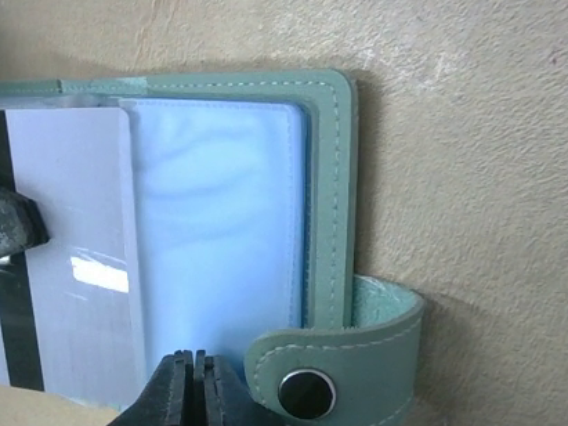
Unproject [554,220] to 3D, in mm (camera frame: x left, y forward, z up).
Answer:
(-45, 107, -1)

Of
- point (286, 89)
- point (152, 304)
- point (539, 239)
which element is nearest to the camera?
point (539, 239)

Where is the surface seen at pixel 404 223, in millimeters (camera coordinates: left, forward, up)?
(-23, 123, -2)

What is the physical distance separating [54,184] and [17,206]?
1.1cm

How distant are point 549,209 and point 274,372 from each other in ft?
0.180

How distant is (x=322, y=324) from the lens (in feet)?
0.433

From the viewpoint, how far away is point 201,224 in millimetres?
141

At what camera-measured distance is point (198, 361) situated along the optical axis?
0.458 feet

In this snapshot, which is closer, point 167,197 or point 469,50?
point 469,50

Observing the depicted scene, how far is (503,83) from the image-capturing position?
0.109 m

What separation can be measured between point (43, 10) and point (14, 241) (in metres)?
0.077

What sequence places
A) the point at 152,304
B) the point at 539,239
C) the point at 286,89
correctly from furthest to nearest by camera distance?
the point at 152,304 → the point at 286,89 → the point at 539,239

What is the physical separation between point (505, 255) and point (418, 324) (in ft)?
0.068

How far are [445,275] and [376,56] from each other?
0.044 meters

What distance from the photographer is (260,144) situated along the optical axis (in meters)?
0.129

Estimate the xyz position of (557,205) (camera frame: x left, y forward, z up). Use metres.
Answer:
(-0.045, 0.107, 0.001)

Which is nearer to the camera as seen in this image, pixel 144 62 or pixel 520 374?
pixel 520 374

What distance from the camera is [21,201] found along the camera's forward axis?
0.503 feet

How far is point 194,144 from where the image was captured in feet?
0.450

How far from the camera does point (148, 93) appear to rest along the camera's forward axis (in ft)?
0.506

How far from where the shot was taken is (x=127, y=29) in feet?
0.525

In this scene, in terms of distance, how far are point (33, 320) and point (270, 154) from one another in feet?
0.300

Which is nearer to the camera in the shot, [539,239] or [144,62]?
[539,239]
